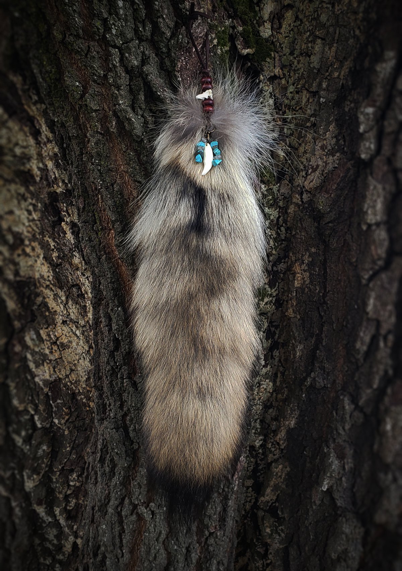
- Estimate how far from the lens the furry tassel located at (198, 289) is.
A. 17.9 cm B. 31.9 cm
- B
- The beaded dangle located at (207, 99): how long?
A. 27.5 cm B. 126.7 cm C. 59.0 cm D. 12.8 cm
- D
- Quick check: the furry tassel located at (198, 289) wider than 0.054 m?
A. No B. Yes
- B
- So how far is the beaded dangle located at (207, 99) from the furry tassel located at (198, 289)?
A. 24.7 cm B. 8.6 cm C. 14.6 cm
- C
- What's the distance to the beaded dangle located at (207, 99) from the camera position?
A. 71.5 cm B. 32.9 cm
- B
